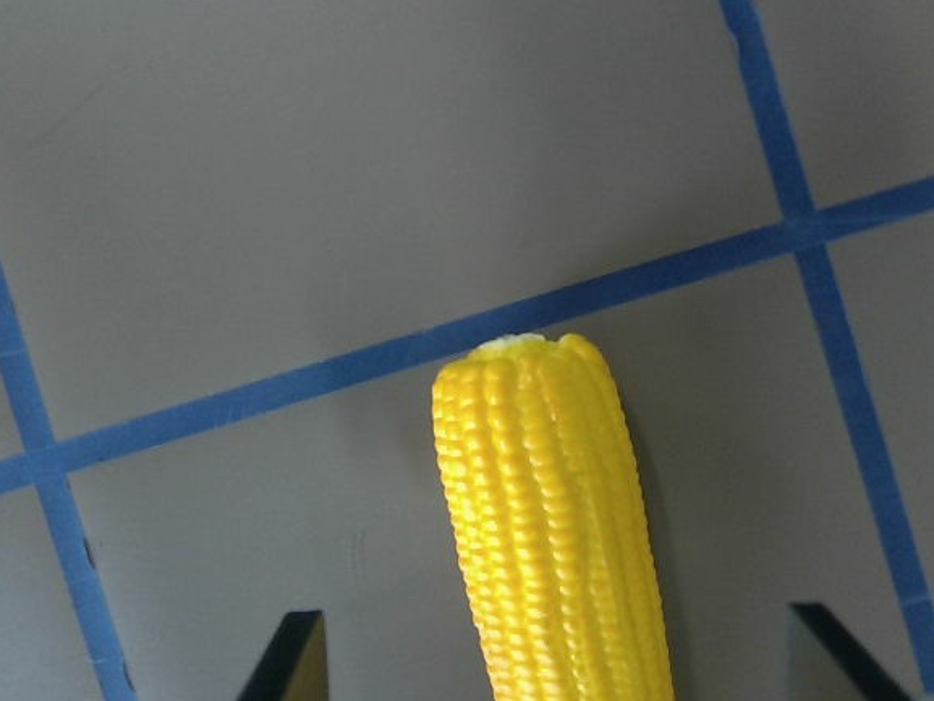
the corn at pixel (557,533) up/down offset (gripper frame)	Up by 1 centimetre.
